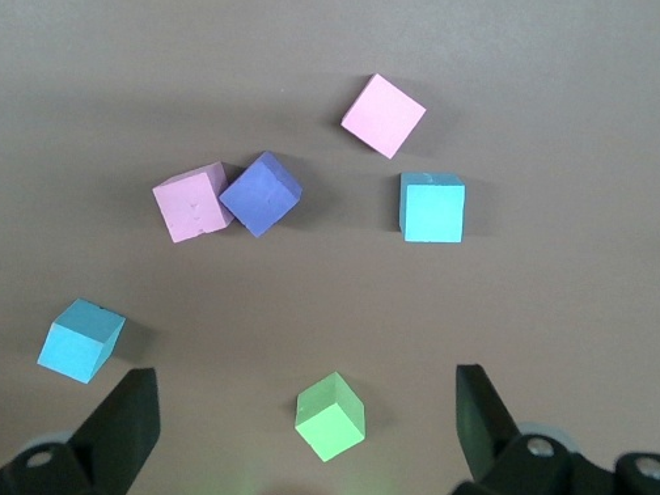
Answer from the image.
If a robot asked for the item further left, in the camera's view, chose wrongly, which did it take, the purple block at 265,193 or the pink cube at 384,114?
the pink cube
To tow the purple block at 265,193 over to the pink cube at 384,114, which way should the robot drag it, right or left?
right
